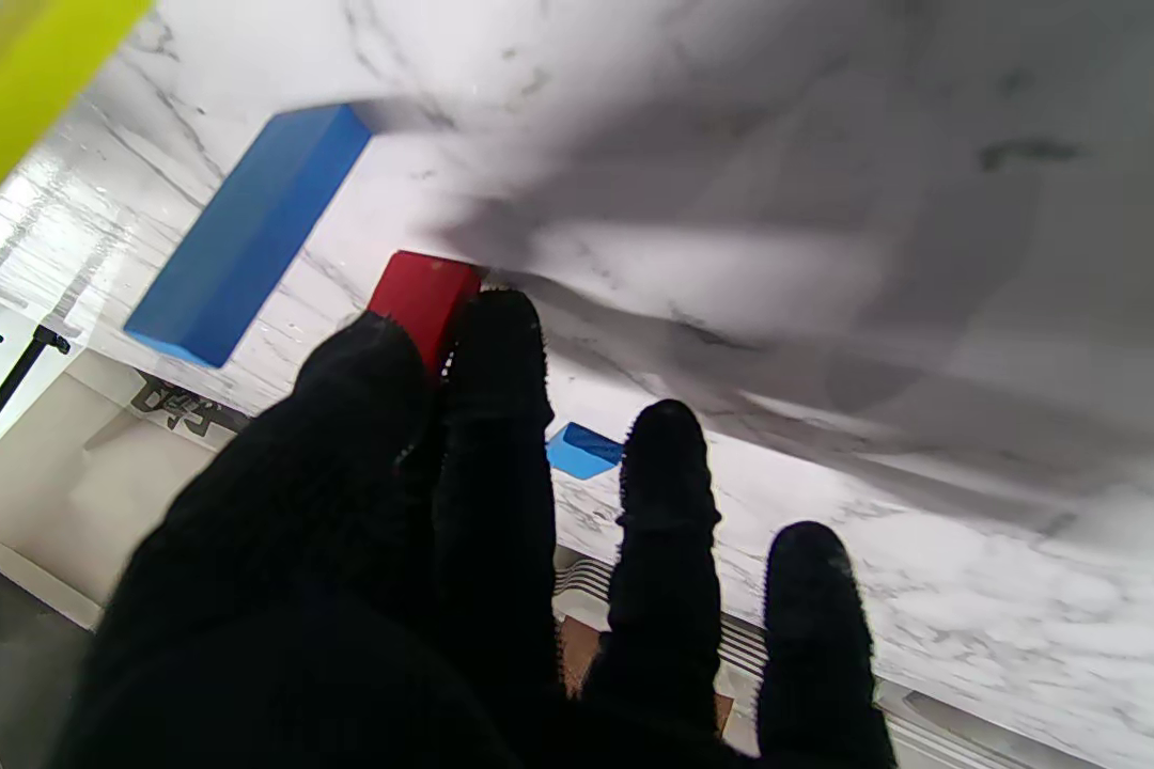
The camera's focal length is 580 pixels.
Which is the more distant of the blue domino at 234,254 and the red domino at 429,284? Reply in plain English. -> Farther: the red domino
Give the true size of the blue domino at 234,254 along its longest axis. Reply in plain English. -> Estimated 4.3 centimeters.
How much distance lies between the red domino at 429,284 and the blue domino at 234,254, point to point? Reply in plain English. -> I get 4.4 centimeters.
